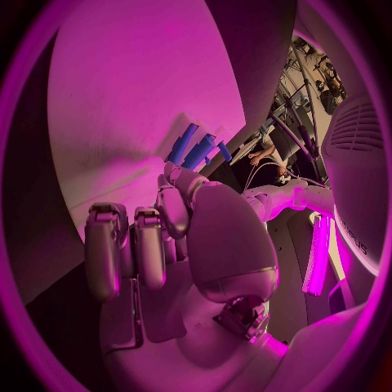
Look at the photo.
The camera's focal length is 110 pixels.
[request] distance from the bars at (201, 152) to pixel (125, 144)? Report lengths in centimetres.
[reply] ~9.9 cm
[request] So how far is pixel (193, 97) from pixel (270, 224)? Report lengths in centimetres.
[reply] ~307.2 cm
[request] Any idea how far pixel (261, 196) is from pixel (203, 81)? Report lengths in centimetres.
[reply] ~37.3 cm
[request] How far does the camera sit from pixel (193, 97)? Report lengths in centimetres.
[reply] ~9.4 cm
